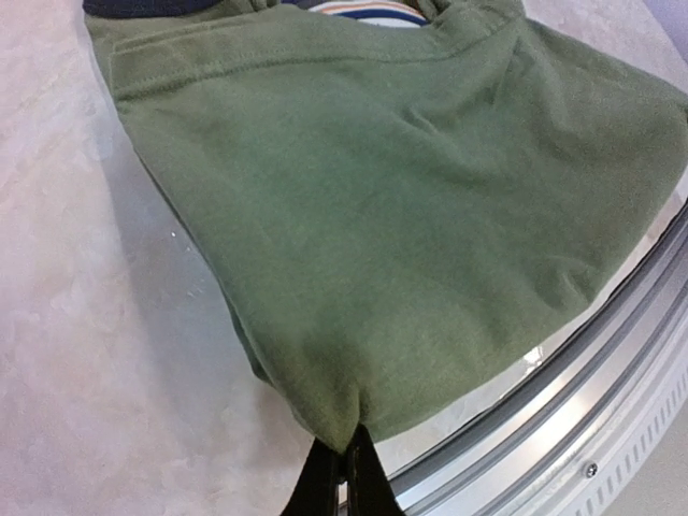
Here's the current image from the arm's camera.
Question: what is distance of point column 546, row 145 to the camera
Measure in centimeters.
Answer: 17.6

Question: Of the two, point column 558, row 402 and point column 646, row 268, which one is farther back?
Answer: point column 646, row 268

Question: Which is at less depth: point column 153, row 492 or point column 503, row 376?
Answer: point column 153, row 492

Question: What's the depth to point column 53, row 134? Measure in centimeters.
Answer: 14.0

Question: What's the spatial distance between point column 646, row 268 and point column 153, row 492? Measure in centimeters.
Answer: 33.7

